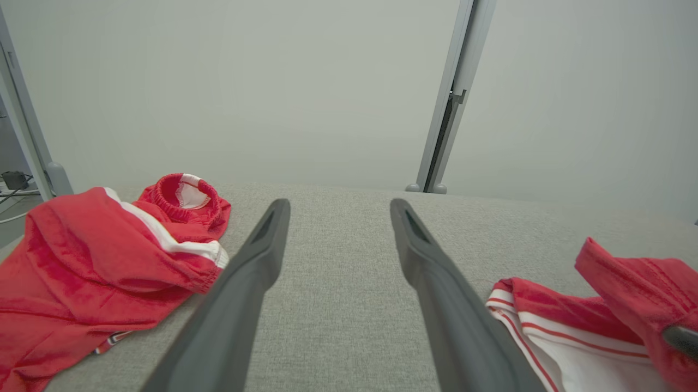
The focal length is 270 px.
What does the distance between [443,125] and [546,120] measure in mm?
271

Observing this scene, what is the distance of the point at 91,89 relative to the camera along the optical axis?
0.600 meters

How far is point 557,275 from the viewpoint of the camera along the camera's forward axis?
0.275m

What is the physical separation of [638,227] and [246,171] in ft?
2.672

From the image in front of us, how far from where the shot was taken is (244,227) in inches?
12.02

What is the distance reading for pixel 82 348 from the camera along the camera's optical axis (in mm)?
159

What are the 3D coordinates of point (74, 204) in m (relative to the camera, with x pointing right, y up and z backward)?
(-0.215, -0.012, -0.200)

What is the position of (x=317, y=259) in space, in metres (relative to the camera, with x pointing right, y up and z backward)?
(-0.029, -0.071, -0.266)

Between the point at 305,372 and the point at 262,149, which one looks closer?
the point at 305,372

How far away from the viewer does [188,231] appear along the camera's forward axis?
0.687 ft

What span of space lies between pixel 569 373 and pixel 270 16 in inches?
27.76

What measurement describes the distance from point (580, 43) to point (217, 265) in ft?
2.854

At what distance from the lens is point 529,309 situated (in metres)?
0.208

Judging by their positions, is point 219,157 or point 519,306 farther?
point 219,157

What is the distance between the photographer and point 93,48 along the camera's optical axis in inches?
22.07

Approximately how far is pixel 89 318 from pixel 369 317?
194 millimetres

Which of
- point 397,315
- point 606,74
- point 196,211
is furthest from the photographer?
point 606,74

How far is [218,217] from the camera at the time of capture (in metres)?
0.291

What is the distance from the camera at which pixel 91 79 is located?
23.24 inches

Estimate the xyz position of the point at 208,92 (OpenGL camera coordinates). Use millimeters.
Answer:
(-328, 230, -622)

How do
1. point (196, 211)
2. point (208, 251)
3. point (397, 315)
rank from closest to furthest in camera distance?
1. point (208, 251)
2. point (397, 315)
3. point (196, 211)

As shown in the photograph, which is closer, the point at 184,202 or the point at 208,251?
the point at 208,251

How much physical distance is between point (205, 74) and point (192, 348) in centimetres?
69.0
